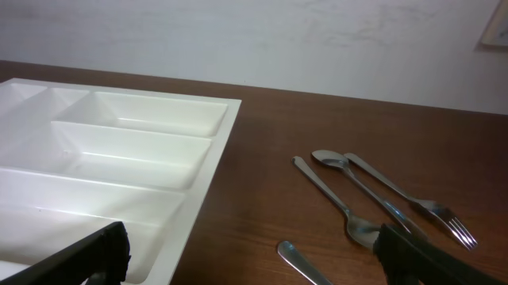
1. What's the z-distance of the polished steel spoon at pixel [362, 230] from the camera?
11.0 in
2. How far sideways must you move the gripper to be aligned with the polished steel spoon at pixel [362, 230]?
4.7 in to the right
